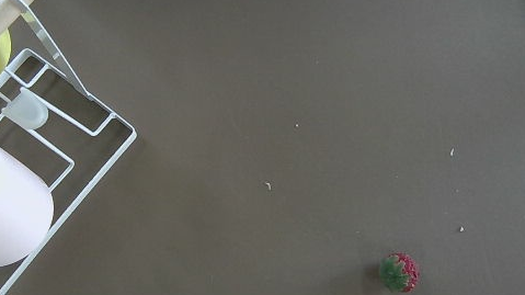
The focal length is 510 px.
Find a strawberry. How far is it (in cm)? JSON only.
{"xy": [399, 272], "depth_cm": 41.8}
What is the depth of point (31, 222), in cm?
33.8
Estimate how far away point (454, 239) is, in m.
0.457
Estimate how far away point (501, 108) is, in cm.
48.9
